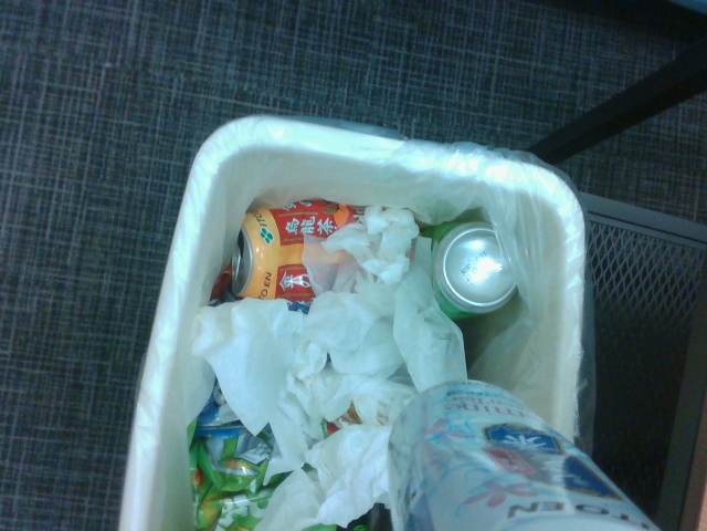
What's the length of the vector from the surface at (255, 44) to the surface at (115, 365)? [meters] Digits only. 0.384
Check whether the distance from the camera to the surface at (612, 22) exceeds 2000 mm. No.
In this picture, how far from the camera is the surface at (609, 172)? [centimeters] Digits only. 80.2
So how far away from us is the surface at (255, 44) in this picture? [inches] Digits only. 29.8
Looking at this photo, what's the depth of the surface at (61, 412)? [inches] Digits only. 27.8
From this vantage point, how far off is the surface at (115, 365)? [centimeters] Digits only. 71.6
